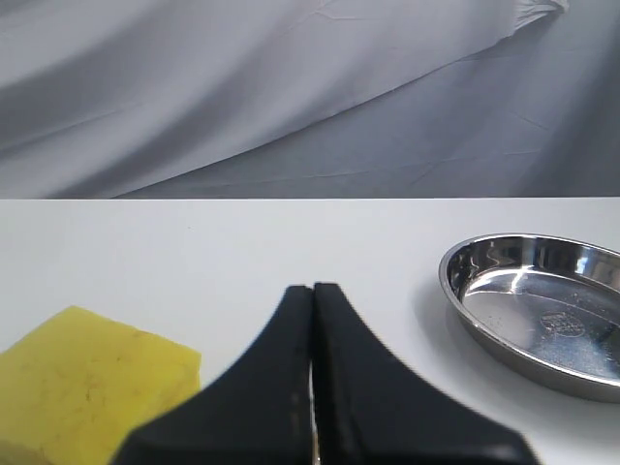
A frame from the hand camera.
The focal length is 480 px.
### to avoid bumping into the plate at pixel (543, 309), should the gripper go left or right?
A) right B) left
B

### The gripper should back off from the yellow sponge at pixel (81, 388); which way should it move sideways?
A) left B) right
B

### Would getting the yellow sponge at pixel (81, 388) to the plate at pixel (543, 309) involve moving it closer to the camera or farther from the camera?
A) farther B) closer
A

